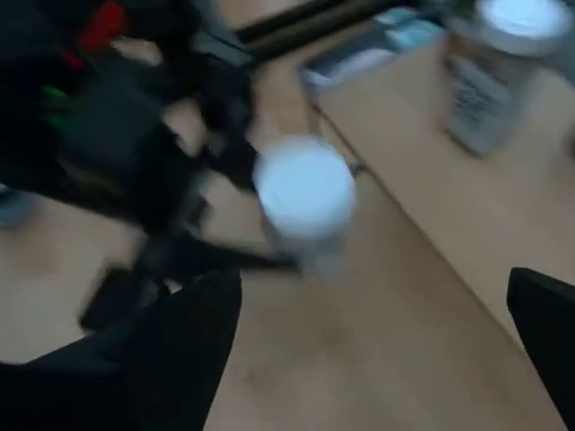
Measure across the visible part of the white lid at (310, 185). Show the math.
True span ~ 4.3 cm
Edges: (261, 202), (350, 172)
Span in the image = sqrt((350 - 261)**2 + (202 - 172)**2) = 94 px
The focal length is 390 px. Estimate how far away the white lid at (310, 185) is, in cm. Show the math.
Depth = focal length * true span / span in the image = 390 * 4.3 / 94 = 17.8 cm
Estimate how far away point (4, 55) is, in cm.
21.2
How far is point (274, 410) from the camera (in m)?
0.358
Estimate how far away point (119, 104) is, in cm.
18.8
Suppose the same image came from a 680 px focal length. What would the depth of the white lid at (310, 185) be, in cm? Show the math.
Depth = focal length * true span / span in the image = 680 * 4.3 / 94 = 31.1 cm
